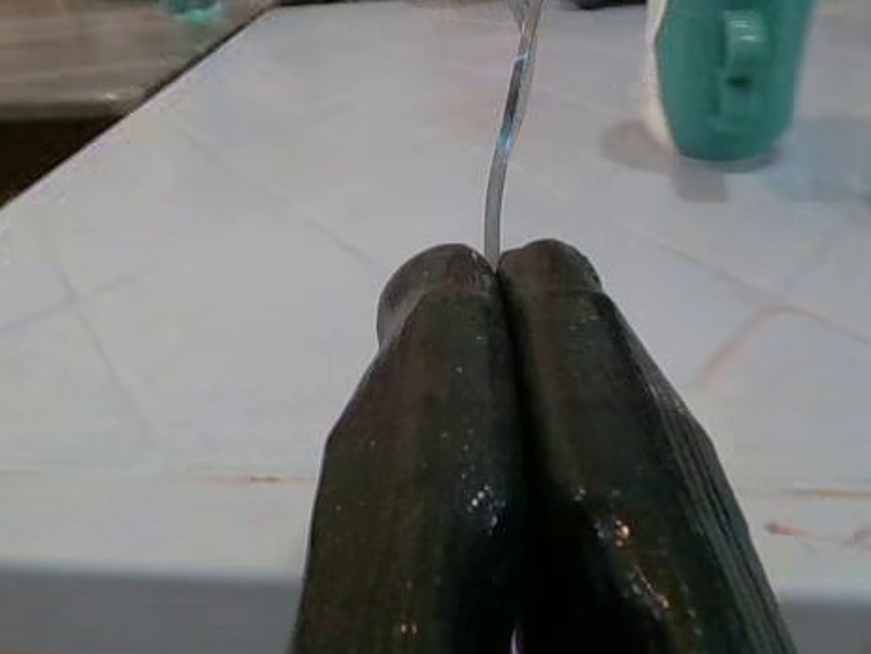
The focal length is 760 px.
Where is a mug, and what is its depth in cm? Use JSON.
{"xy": [739, 12], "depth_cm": 33.8}
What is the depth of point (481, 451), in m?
0.06
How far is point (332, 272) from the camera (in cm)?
32.9
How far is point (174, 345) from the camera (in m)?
0.29
